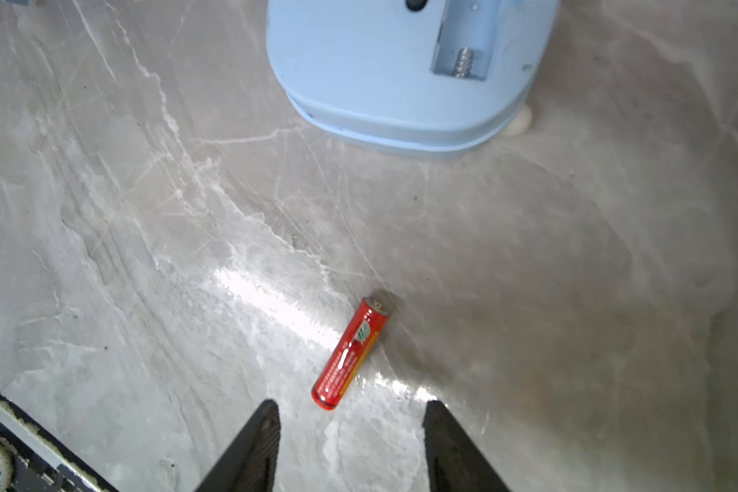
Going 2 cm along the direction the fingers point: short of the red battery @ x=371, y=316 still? Yes.
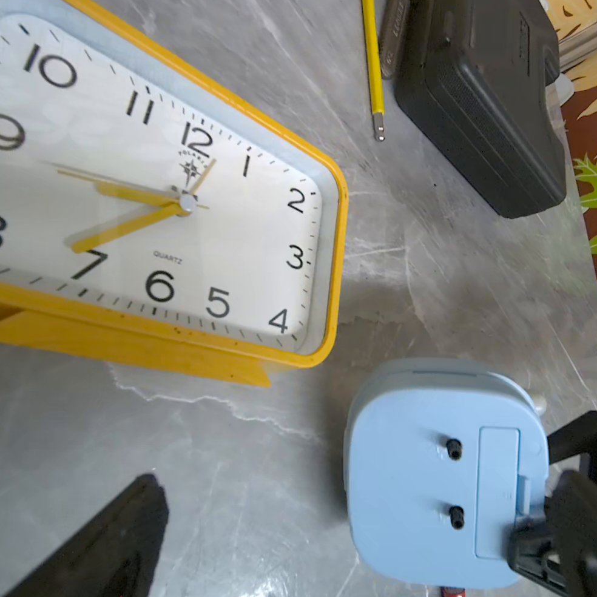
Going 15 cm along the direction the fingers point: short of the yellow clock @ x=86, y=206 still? No.
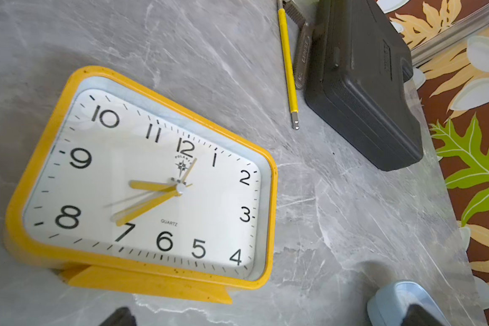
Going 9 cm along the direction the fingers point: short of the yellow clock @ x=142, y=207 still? No.
